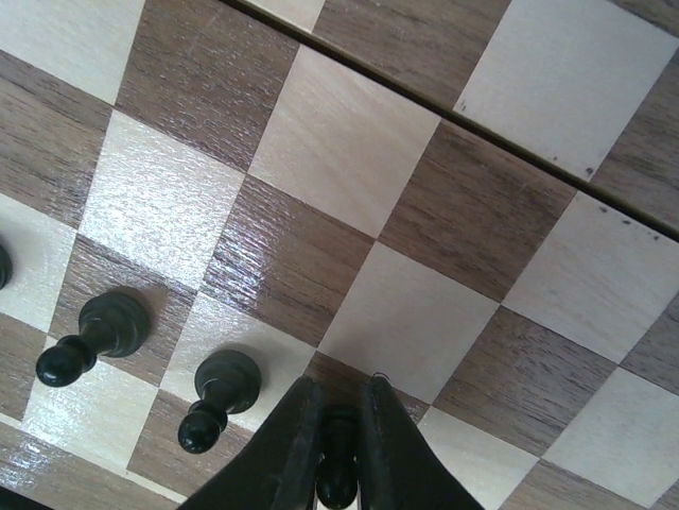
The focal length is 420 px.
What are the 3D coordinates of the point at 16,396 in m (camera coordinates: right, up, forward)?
(-0.086, -0.038, 0.110)

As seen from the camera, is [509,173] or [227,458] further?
[227,458]

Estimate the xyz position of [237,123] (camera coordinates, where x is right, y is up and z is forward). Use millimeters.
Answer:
(-21, 27, 84)

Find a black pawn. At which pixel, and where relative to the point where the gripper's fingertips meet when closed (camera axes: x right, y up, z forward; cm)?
(337, 457), offset (-0.1, -0.8, -1.0)

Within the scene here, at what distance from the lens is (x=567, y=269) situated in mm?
87

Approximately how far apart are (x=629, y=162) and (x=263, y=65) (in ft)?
0.243

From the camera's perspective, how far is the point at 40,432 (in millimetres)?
112

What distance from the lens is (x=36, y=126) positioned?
0.088m

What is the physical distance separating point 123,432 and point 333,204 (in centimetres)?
8.4

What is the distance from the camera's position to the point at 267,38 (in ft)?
0.261

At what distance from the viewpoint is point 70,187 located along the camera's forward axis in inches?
3.60

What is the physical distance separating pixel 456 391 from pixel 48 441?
111 millimetres

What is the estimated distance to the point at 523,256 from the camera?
0.087 metres

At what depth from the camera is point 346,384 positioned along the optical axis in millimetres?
100

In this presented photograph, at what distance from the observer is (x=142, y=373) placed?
0.104 metres

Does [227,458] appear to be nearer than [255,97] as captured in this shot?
No

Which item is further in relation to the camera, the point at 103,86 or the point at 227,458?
the point at 227,458

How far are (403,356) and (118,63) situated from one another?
87 mm
